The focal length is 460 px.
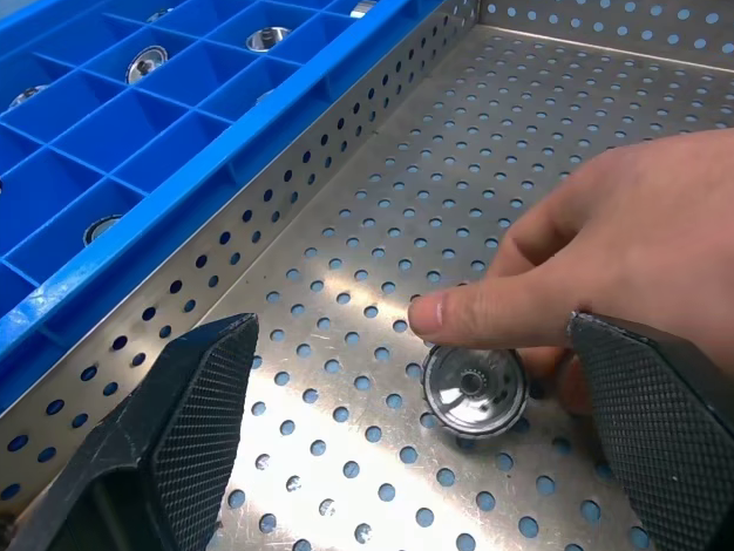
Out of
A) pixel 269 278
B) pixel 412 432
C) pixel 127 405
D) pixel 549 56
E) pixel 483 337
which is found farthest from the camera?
pixel 549 56

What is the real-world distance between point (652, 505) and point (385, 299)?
164 millimetres

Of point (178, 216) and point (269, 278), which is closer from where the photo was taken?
point (178, 216)

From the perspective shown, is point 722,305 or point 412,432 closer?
point 722,305

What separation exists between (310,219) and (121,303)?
114 millimetres

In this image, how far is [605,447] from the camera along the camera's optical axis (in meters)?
0.09

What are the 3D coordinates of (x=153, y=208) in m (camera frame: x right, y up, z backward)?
(-0.087, 0.028, -0.188)

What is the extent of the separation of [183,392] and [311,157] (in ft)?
0.69

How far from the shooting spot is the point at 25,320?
0.16m

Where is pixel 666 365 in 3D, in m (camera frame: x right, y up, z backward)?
(0.046, -0.014, -0.072)

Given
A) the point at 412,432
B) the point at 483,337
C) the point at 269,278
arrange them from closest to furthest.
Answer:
the point at 483,337 → the point at 412,432 → the point at 269,278

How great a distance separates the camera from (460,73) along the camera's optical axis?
34.2cm

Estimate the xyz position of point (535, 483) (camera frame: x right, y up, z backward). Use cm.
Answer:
(6.3, -7.8, -17.6)

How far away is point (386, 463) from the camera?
18.5 centimetres

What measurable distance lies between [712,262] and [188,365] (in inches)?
4.08

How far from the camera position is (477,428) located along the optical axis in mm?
172

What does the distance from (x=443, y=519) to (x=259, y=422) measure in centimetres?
8.4

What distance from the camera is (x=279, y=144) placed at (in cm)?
23.8

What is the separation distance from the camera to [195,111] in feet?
0.84

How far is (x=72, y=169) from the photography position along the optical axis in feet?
0.81

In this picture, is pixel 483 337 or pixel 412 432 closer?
pixel 483 337

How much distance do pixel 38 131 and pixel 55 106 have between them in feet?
0.06

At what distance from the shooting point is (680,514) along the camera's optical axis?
6.8 centimetres
